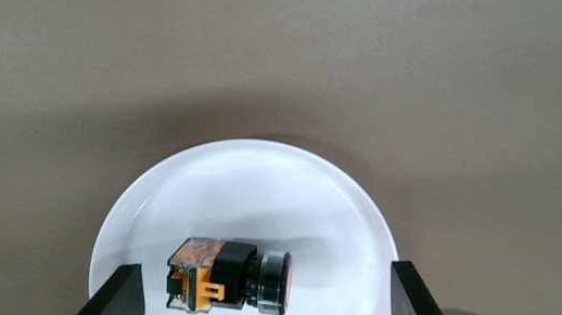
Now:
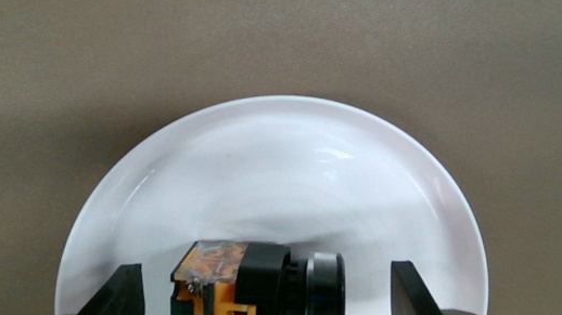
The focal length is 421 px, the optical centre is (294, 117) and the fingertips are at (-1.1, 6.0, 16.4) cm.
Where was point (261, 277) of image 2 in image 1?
[229, 266]
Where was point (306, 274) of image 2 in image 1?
[261, 265]
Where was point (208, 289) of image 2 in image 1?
[193, 272]
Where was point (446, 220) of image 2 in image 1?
[371, 228]
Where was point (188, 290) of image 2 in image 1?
[179, 272]
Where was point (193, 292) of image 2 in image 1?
[182, 274]
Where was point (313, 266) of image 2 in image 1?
[266, 260]
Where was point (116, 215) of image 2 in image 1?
[133, 217]
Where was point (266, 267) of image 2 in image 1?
[233, 260]
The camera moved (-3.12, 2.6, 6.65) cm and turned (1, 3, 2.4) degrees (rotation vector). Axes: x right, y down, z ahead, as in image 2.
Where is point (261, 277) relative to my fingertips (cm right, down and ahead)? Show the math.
Same point in image 1: (229, 266)
Lens distortion: small
Corrected for the turn = (229, 266) rotated by (-1, -3, -2.4) degrees = (212, 279)
Disparity in x = 212 − 261 = -49 px
Pixels from centre = 212 − 294 = -82 px
Depth = (focal length × move right − pixels from centre × move ahead) / disparity = (421 × (-3.12) − (-82) × 6.65) / (-49) = (-1313.52 − (-545.3)) / (-49) = -768.22 / (-49) = 15.7 cm
Right of the camera = (x − centre x) × depth / focal length = (261 − 294) × 15.7 / 421 = -1.2 cm
Down from the camera = (y − centre y) × depth / focal length = (277 − 117) × 15.7 / 421 = 6.0 cm
From the fingertips = (right, down, depth) − fingertips = (-1.2, 6.0, 15.7) − (-1.1, 6.0, 16.4) = (-0.1, 0.0, -0.7) cm
Would the fingertips close on that exact spot? yes
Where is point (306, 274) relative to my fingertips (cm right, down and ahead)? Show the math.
Same point in image 1: (261, 265)
Lens distortion: small
Corrected for the turn = (261, 265) rotated by (-1, -3, -2.4) degrees = (245, 276)
Disparity in x = 245 − 306 = -61 px
Pixels from centre = 245 − 294 = -49 px
Depth = (focal length × move right − pixels from centre × move ahead) / disparity = (421 × (-3.12) − (-49) × 6.65) / (-61) = (-1313.52 − (-325.85)) / (-61) = -987.67 / (-61) = 16.2 cm
Right of the camera = (x − centre x) × depth / focal length = (306 − 294) × 16.2 / 421 = 0.5 cm
Down from the camera = (y − centre y) × depth / focal length = (274 − 117) × 16.2 / 421 = 6.0 cm
From the fingertips = (right, down, depth) − fingertips = (0.5, 6.0, 16.2) − (-1.1, 6.0, 16.4) = (1.6, 0.0, -0.2) cm
Would the fingertips close on that exact spot? yes
